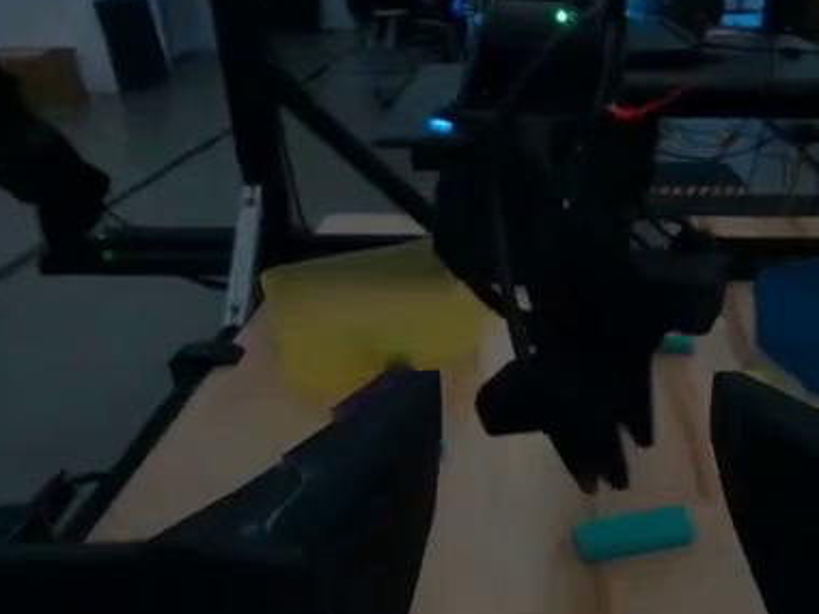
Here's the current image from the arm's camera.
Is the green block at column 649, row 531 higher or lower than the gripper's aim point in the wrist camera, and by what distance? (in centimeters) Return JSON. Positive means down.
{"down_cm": 25.0}

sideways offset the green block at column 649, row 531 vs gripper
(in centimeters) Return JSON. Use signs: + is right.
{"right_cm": 7.4}

